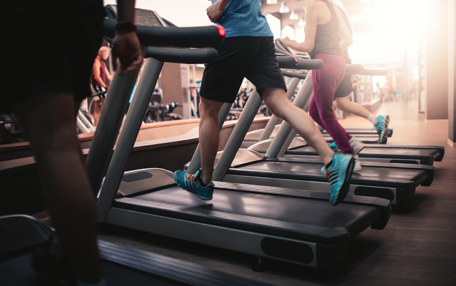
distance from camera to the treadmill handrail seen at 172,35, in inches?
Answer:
81.7
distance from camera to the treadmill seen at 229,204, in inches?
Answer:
116.8
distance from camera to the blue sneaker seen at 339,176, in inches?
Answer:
104.4
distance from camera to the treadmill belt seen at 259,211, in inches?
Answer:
109.5
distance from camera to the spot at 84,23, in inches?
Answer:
67.8
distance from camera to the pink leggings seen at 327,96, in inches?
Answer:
145.5
